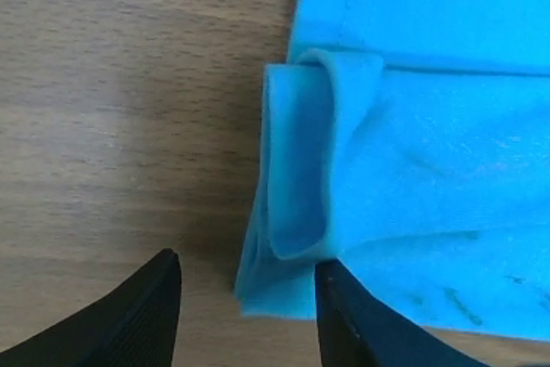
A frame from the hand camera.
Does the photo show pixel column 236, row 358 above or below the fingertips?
below
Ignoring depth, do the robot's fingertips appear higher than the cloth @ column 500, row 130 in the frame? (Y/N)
N
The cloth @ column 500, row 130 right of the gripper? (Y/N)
Y
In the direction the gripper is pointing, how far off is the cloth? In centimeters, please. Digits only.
2.4
